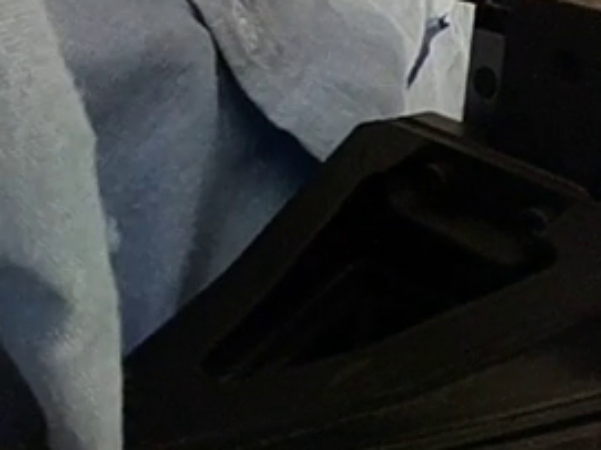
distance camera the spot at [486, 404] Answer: The spot at [486, 404] sits about 87 millimetres away.
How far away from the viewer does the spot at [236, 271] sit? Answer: Maybe 106 millimetres.
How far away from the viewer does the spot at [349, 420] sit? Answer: 83 millimetres, roughly.
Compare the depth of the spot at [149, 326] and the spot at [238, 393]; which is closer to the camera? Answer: The spot at [238, 393] is nearer.
